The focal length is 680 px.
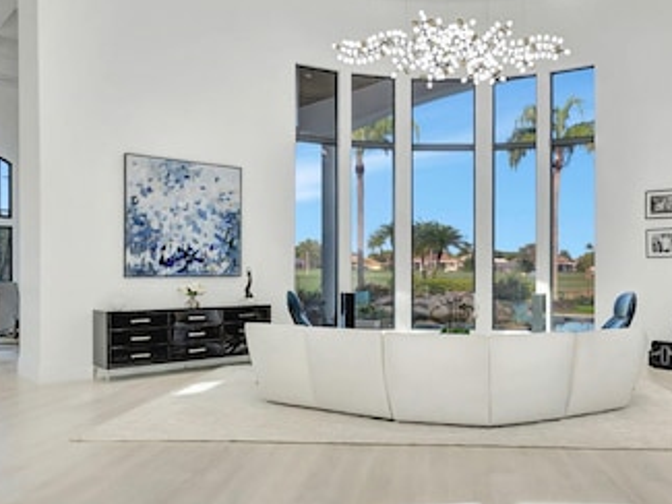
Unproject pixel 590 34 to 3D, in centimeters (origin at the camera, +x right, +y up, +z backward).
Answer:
(343, 294, -874)

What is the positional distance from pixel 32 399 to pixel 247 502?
12.0ft

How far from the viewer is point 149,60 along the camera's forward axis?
26.6ft

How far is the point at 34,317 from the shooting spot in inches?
294

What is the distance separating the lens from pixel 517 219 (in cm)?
961

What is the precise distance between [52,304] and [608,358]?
216 inches

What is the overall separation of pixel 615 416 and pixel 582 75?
551 cm

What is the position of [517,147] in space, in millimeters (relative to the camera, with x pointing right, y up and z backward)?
(2656, 1517, -9592)

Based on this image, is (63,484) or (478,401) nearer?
(63,484)

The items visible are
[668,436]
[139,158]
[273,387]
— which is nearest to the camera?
[668,436]

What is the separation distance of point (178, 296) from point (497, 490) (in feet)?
17.8

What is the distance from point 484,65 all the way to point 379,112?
3197 mm

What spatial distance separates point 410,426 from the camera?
16.6ft

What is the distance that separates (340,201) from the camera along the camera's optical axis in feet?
32.5

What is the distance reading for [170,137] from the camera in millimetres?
8252

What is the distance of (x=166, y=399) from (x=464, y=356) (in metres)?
2.78

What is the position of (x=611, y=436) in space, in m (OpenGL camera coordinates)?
(1.93, -1.30, -4.57)

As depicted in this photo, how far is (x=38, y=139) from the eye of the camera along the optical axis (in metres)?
7.32

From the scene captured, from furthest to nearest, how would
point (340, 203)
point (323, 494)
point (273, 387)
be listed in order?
point (340, 203) > point (273, 387) > point (323, 494)

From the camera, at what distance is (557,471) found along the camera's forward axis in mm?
3922

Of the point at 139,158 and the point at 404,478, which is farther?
the point at 139,158

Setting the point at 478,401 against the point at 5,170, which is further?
the point at 5,170

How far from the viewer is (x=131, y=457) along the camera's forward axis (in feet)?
14.8
